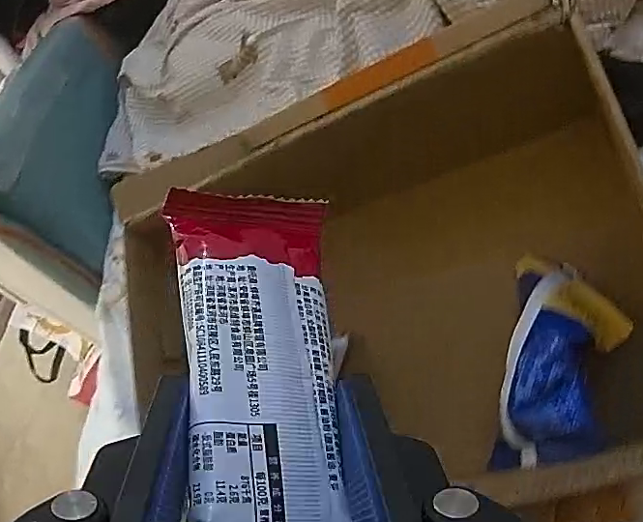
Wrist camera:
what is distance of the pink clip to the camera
I can't see the pink clip here.
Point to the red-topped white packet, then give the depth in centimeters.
column 254, row 362, 11.7 centimetres
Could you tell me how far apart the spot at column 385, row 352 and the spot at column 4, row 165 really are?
51.5 centimetres
